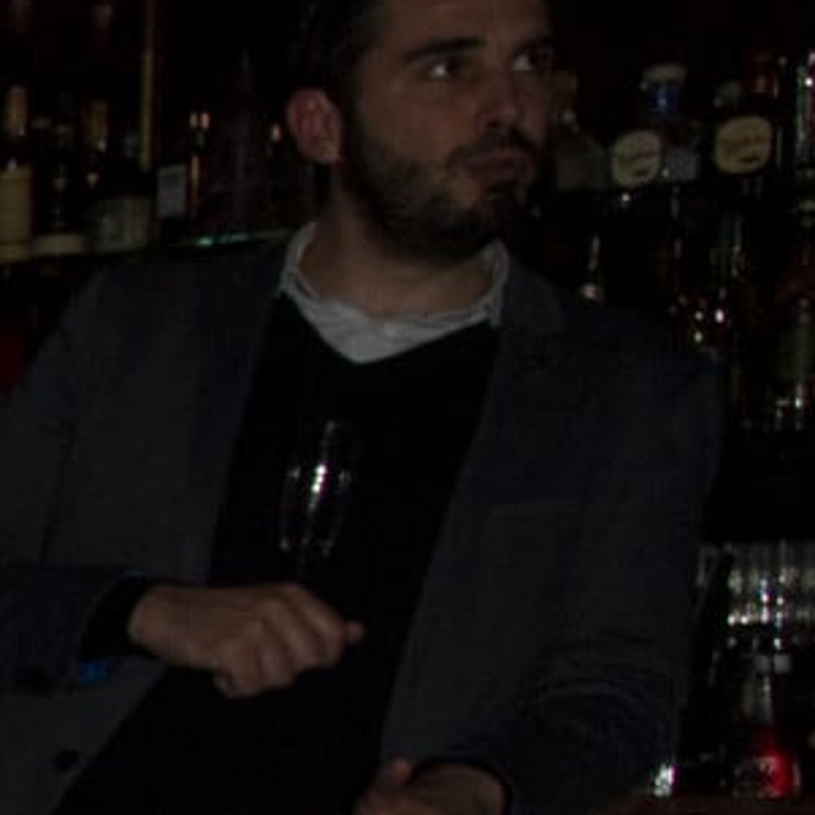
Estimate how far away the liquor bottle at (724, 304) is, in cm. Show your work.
Edge pixels: (737, 206), (727, 425)
Actual size ~ 29.2 cm
Apparent size = sqrt((737 - 727)**2 + (425 - 206)**2) = 219 px
Focal length ~ 2220 px
Distance = focal length * actual size / apparent size = 2220 * 29.2 / 219 = 296.0 cm
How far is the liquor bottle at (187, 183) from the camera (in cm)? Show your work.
Edge pixels: (187, 113), (177, 240)
Actual size ~ 18.9 cm
Apparent size = sqrt((187 - 177)**2 + (240 - 113)**2) = 127 px
Distance = focal length * actual size / apparent size = 2220 * 18.9 / 127 = 330.4 cm
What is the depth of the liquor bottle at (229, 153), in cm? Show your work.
Edge pixels: (241, 51), (235, 234)
Actual size ~ 27.3 cm
Apparent size = sqrt((241 - 235)**2 + (234 - 51)**2) = 183 px
Distance = focal length * actual size / apparent size = 2220 * 27.3 / 183 = 331.2 cm
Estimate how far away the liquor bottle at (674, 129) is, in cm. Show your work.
Edge pixels: (658, 60), (682, 184)
Actual size ~ 17.1 cm
Apparent size = sqrt((682 - 658)**2 + (184 - 60)**2) = 126 px
Distance = focal length * actual size / apparent size = 2220 * 17.1 / 126 = 301.3 cm
